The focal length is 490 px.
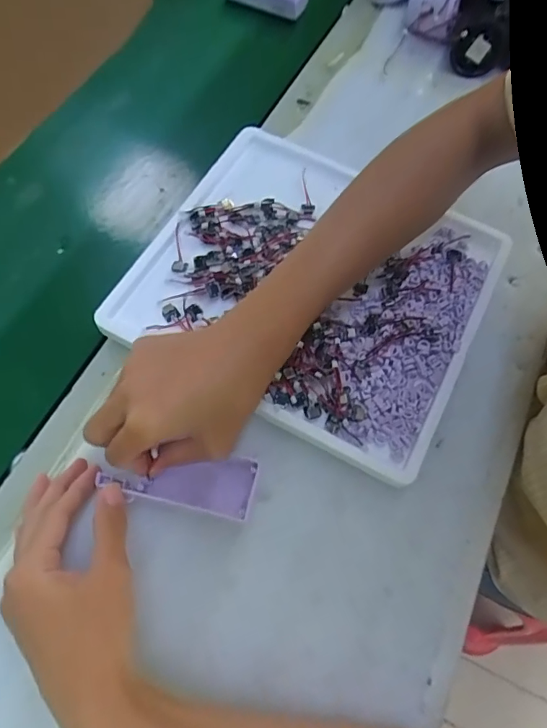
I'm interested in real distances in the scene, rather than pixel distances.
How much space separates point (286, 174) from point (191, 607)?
371mm

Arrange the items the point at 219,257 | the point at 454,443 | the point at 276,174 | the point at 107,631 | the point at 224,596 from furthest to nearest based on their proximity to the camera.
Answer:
the point at 276,174
the point at 219,257
the point at 454,443
the point at 224,596
the point at 107,631

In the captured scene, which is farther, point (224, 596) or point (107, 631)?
point (224, 596)

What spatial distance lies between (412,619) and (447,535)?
60mm

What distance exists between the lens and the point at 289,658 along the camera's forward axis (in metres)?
0.308

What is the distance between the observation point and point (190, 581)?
0.328 meters

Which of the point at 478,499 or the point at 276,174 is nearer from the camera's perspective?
the point at 478,499

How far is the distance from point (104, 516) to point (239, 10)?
0.590 meters

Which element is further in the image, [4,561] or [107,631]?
[4,561]

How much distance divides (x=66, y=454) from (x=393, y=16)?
23.77 inches

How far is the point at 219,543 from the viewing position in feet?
1.106

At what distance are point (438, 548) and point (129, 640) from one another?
0.677 ft

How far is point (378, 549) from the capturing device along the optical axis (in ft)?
1.111

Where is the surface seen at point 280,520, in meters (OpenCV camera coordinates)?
(0.005, 0.112, 0.346)

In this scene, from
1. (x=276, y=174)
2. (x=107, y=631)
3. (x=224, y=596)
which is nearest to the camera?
(x=107, y=631)

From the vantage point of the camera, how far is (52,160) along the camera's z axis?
1.861 feet

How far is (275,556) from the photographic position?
1.107 ft

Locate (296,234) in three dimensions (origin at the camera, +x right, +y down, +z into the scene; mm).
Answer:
(20, -112, 422)

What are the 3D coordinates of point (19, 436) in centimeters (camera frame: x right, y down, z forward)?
(-22.3, 6.4, 42.8)

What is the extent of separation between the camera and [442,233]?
1.404 feet

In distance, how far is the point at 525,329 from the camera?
0.417m

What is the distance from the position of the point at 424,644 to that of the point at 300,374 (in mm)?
196

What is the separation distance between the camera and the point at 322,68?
55.0cm
